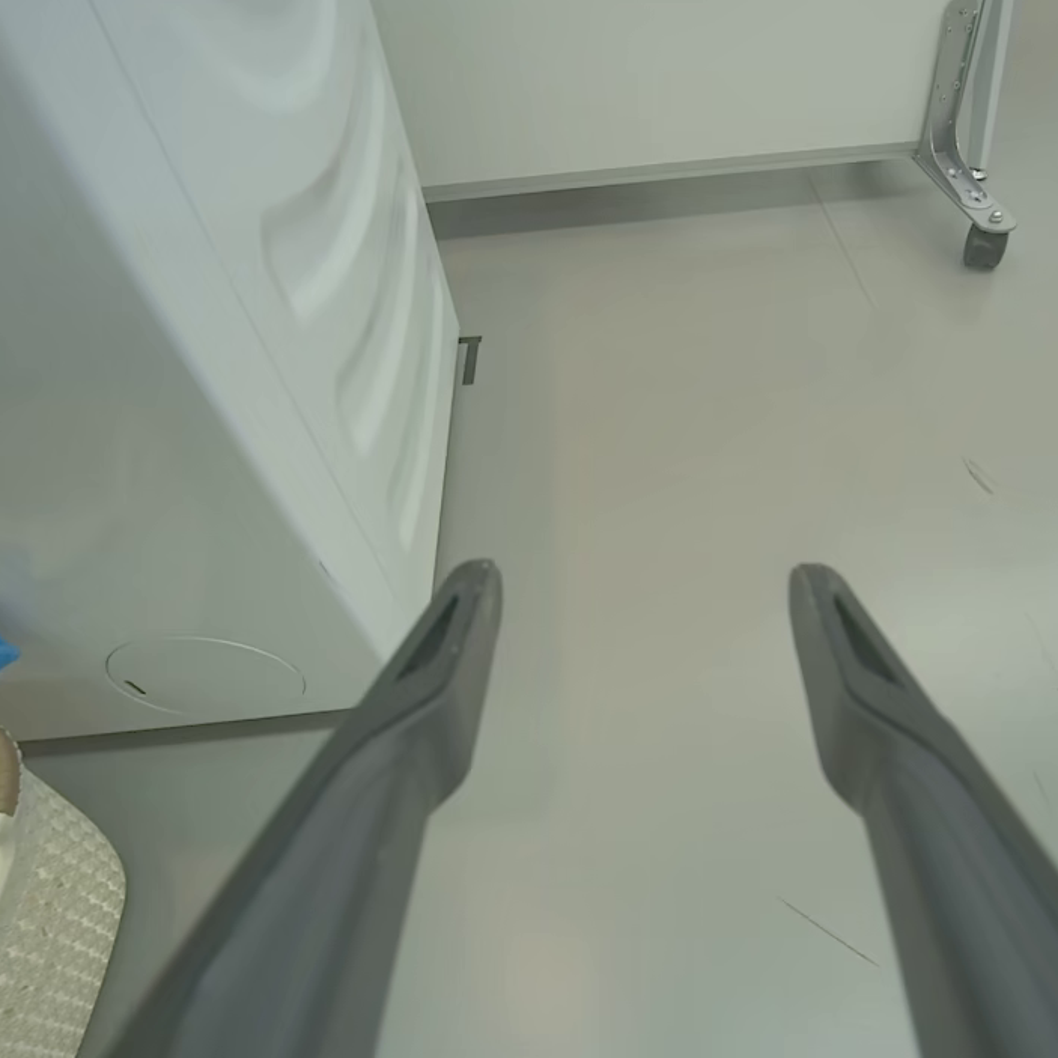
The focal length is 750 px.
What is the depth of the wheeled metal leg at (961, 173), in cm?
80.1
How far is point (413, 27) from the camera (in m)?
0.71
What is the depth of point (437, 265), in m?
0.67
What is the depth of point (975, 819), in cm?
6.7
